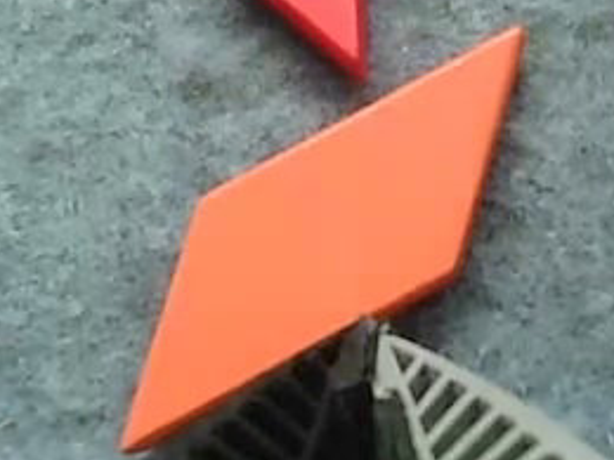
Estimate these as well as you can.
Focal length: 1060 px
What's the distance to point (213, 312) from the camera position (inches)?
5.5
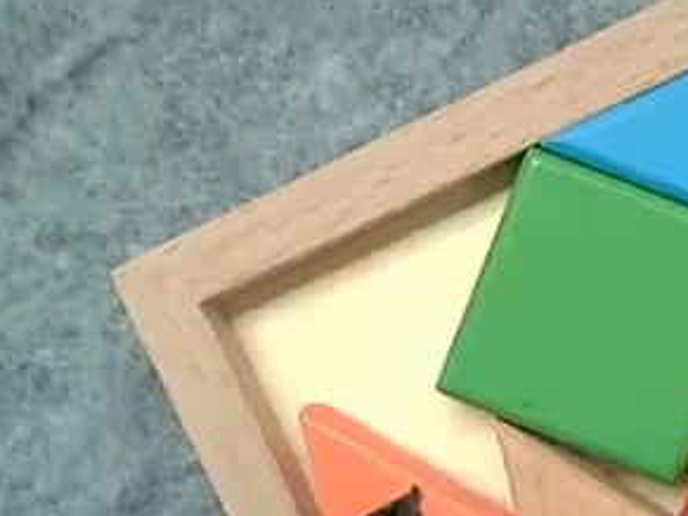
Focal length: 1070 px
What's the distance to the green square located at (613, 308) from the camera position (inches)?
5.4
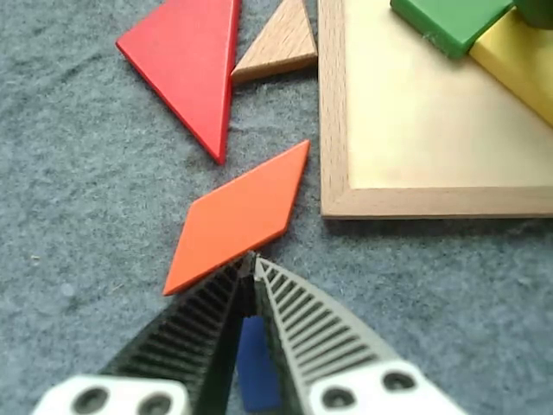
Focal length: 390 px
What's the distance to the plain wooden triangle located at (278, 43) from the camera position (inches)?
5.9
